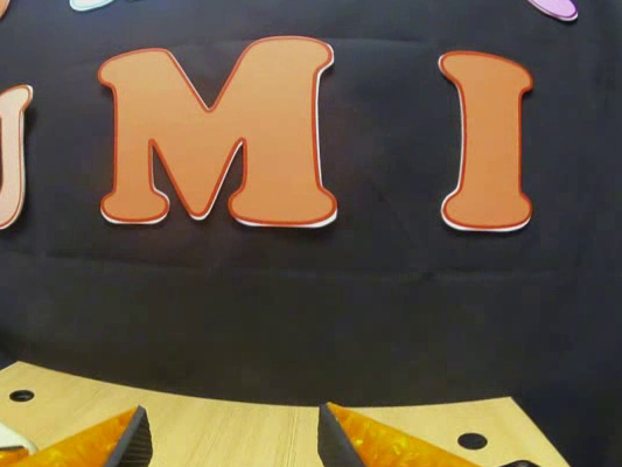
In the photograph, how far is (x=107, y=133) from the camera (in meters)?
0.49

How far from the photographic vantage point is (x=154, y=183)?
1.623 ft

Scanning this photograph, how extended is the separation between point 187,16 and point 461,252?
56.2cm

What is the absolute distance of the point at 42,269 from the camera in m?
0.53

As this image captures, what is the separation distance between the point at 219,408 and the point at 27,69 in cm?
79.2

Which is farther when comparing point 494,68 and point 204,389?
point 204,389

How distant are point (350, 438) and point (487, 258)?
0.46 meters

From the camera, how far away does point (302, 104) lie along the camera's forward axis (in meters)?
0.47

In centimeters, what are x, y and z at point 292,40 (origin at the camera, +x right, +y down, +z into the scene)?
(-1.1, -30.3, 46.0)

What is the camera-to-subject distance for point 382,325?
21.18 inches

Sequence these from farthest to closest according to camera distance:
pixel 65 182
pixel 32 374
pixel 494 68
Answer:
1. pixel 32 374
2. pixel 65 182
3. pixel 494 68

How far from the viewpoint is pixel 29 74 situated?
480 mm

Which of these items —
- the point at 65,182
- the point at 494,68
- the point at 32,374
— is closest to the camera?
the point at 494,68

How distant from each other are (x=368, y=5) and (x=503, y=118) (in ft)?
0.86

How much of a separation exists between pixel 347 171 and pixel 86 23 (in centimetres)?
53.0

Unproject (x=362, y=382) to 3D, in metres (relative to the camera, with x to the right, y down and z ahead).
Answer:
(0.095, 0.271, 0.571)

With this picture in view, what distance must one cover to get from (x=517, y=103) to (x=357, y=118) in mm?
253

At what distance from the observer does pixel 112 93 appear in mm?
478

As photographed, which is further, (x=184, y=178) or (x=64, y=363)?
(x=64, y=363)

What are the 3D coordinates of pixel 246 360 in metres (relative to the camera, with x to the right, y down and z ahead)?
(-0.096, 0.230, 0.564)

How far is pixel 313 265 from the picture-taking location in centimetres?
51.6

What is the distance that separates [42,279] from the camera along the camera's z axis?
0.53 m
